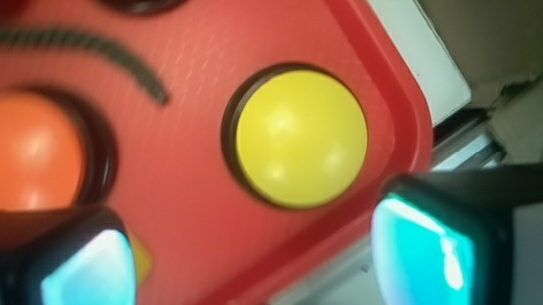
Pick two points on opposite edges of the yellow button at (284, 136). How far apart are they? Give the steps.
Physical size ≈ 8.0 cm
Edge pixels: (221, 136), (368, 136)
Size in the image = 368 - 221 = 147 px
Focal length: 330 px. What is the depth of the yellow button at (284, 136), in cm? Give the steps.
Depth = focal length · physical size / size in the image = 330 · 8.0 / 147 = 18.0 cm
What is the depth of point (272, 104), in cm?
16.9
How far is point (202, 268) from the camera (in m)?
0.198
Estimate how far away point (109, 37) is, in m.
0.196
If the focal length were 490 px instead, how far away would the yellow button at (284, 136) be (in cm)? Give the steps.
Depth = focal length · physical size / size in the image = 490 · 8.0 / 147 = 26.7 cm
